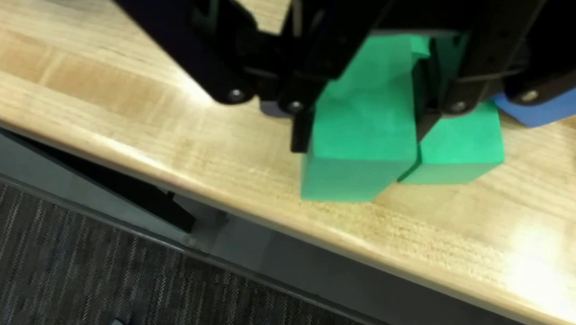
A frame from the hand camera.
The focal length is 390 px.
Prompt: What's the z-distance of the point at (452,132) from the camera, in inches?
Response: 7.6 in.

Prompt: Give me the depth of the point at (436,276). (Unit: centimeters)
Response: 21.6 cm.

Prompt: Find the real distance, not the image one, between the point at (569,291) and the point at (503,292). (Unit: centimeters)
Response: 3.5 cm.

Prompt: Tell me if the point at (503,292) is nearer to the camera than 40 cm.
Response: Yes.

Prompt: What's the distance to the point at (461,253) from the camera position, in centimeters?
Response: 21.9 cm.

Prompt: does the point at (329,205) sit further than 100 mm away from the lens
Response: Yes.

